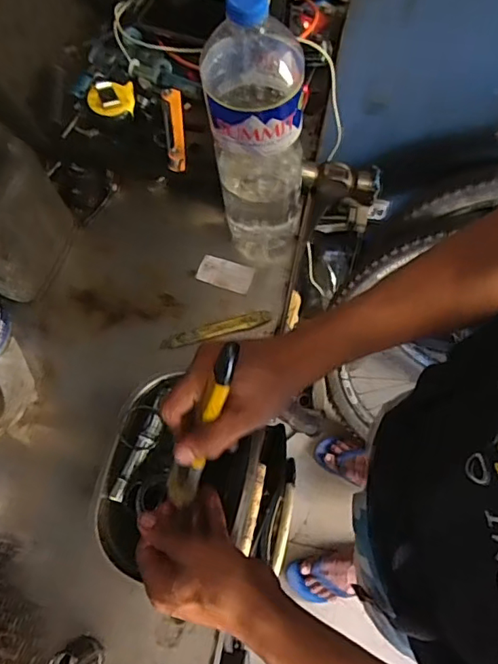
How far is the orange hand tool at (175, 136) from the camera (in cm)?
62.9
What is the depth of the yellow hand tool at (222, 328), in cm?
61.8
